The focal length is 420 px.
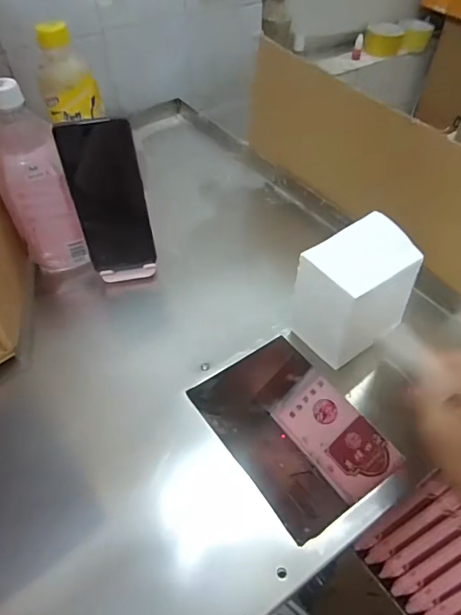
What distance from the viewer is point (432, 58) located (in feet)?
3.673

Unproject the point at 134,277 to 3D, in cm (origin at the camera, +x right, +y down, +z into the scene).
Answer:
(-11.8, -3.5, 51.9)

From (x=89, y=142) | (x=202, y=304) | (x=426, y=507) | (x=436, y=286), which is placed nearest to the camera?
(x=426, y=507)

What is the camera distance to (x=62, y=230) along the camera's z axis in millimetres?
494

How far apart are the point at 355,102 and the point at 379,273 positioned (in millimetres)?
211

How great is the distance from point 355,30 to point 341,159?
0.743 meters

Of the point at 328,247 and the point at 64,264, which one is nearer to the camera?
the point at 328,247

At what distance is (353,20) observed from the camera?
1044 millimetres

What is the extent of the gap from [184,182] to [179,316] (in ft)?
0.708

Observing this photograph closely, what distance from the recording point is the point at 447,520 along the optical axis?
37.2 cm

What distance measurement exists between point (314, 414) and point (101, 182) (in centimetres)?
37.3

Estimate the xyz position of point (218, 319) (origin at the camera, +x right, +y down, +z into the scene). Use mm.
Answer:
(-17, 18, 599)

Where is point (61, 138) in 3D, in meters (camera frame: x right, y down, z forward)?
(-0.167, -0.165, 0.425)

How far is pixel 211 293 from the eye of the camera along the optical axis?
0.595 m

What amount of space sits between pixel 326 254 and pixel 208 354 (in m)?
0.264

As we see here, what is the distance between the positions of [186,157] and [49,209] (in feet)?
0.996

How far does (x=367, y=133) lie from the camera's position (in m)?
0.471

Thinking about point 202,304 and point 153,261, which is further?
point 202,304

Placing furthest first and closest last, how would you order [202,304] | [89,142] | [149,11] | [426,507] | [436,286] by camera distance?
[149,11]
[202,304]
[436,286]
[89,142]
[426,507]

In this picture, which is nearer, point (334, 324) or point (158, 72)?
point (334, 324)

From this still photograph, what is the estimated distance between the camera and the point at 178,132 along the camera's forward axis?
728 millimetres

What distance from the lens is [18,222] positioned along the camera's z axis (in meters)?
0.468

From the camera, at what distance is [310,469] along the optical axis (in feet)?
1.705
